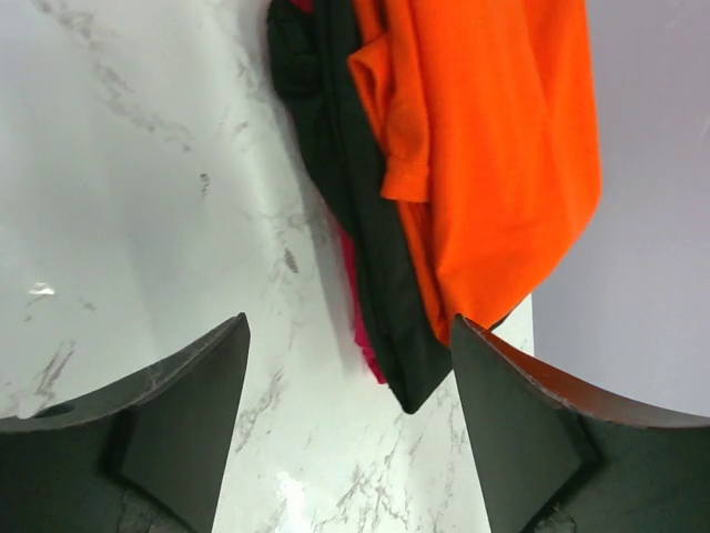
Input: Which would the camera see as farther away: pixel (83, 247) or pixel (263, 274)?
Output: pixel (263, 274)
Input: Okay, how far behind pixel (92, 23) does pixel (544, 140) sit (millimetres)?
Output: 91
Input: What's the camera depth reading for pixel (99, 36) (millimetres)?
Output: 144
